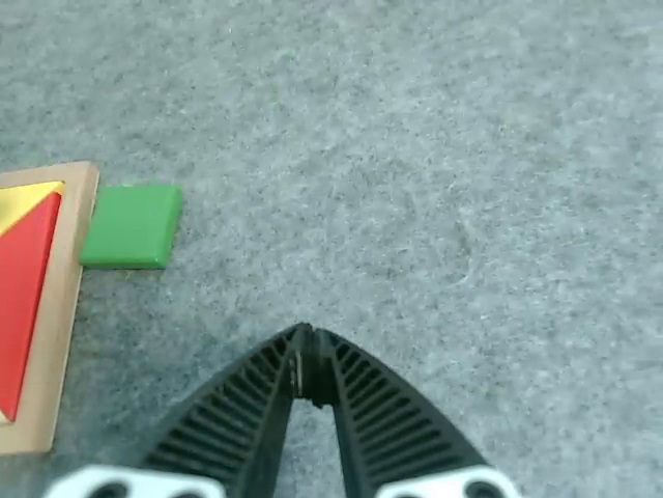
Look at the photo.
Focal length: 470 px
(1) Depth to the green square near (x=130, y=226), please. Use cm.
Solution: Its depth is about 19 cm.
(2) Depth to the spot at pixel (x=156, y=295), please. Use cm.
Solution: Its depth is about 19 cm.
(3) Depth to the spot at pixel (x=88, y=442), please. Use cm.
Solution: Its depth is about 17 cm.
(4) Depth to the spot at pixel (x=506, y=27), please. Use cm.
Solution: Its depth is about 22 cm.
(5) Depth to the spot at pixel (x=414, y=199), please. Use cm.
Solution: Its depth is about 19 cm.
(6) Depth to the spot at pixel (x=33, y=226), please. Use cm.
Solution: Its depth is about 20 cm.
